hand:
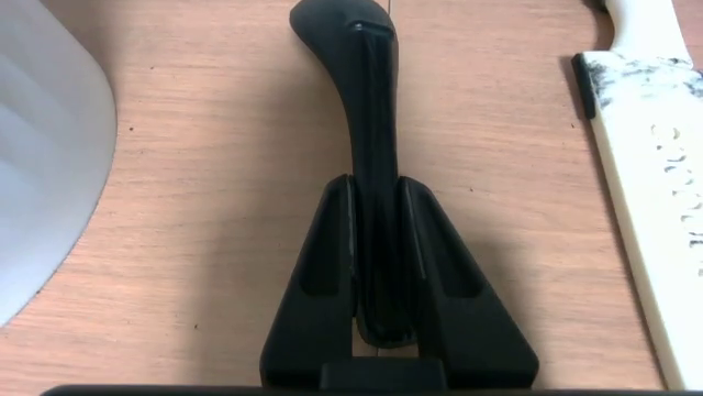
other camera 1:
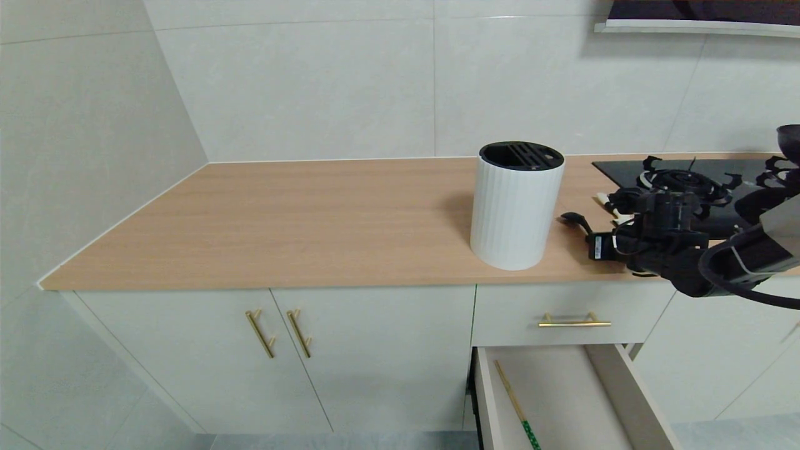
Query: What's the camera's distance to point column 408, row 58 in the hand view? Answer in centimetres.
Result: 15.9
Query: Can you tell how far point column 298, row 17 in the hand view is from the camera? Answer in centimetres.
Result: 15.5
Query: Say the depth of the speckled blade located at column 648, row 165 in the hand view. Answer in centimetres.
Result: 12.9
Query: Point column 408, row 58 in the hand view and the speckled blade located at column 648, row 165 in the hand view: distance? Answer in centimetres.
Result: 10.1
